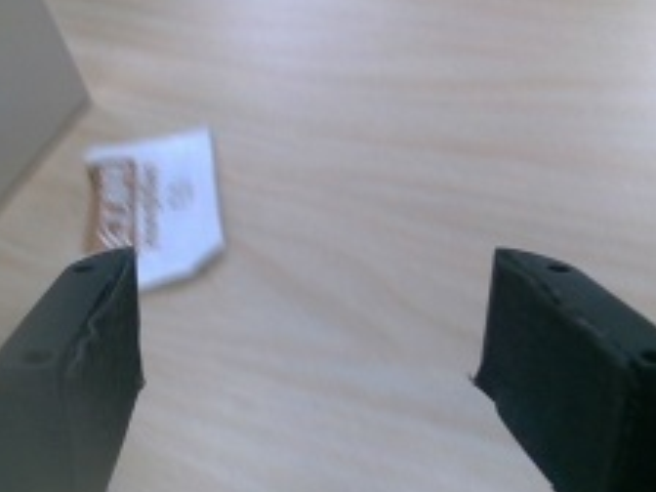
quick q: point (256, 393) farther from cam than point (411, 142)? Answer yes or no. no
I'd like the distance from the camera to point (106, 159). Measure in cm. approximately 24.1cm
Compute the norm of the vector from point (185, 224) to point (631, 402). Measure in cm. approximately 16.8cm
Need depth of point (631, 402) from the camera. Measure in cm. approximately 7.2cm
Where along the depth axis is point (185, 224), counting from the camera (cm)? approximately 21.7cm
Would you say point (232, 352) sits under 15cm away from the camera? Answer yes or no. no
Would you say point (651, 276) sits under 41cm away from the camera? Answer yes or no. yes
